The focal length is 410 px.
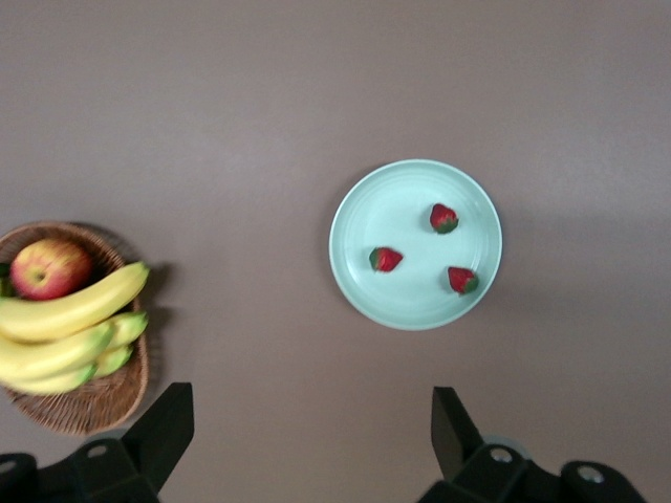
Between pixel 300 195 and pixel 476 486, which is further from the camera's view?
pixel 300 195

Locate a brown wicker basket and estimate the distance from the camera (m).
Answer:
(101, 393), 0.542 m

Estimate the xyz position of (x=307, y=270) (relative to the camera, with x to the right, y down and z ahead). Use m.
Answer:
(-0.039, 0.019, 0.510)

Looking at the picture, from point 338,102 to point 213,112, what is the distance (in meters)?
0.150

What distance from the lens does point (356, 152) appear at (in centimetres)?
48.3

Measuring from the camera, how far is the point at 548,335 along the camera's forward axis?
1.659 ft

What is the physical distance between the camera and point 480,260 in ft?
1.581

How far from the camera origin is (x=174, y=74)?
1.574 feet

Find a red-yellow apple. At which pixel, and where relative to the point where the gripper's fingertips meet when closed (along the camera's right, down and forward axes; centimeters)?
[47, 266], offset (-31.5, -5.0, 28.6)

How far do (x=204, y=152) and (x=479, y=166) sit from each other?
0.330m

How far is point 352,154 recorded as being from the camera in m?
0.484

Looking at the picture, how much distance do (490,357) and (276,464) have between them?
32.3 centimetres

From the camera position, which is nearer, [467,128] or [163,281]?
[467,128]

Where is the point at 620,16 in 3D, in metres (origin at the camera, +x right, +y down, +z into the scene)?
(0.310, -0.264, 0.445)

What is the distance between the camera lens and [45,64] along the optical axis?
48.5 cm

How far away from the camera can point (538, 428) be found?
20.71 inches

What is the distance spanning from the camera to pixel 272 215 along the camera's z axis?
1.644ft

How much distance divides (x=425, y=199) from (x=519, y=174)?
0.115m
